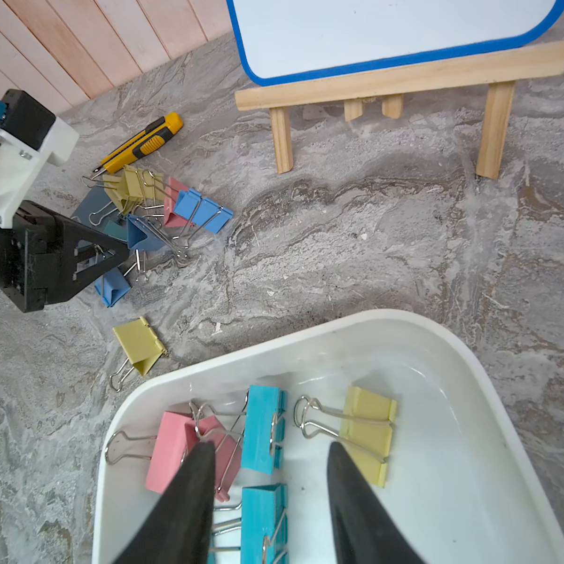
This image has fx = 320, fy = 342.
> Shifting the gripper to the camera's right: is that moving closer to the yellow clip @ (139, 341)?
A. no B. yes
A
> Looking from the camera, should the label 'the blue clip @ (265, 424) is on the left of the yellow clip @ (139, 341)' be rejected?
A. yes B. no
A
